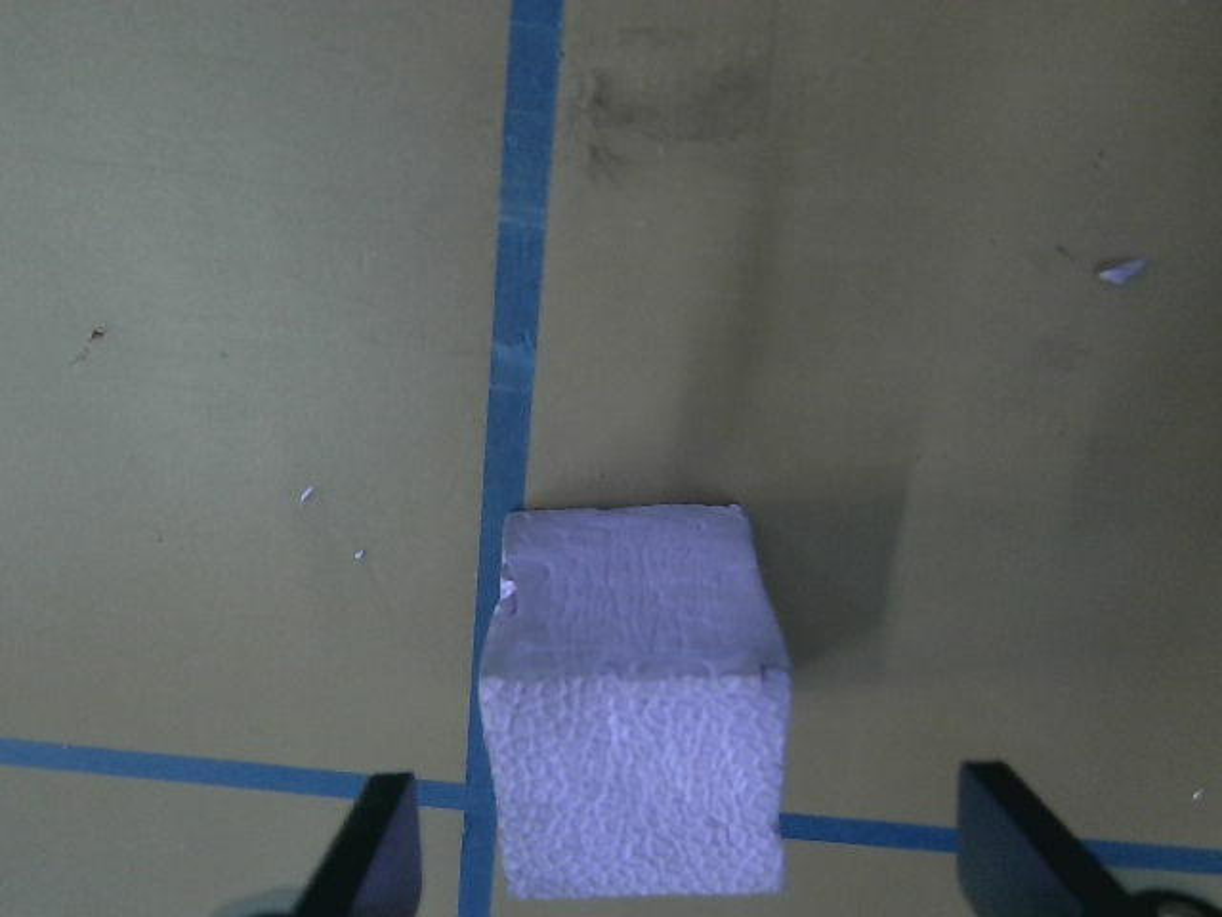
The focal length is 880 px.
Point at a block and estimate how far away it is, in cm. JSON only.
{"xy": [634, 667], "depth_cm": 15.9}
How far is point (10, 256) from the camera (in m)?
0.190
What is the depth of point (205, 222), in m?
0.187
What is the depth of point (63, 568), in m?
0.224
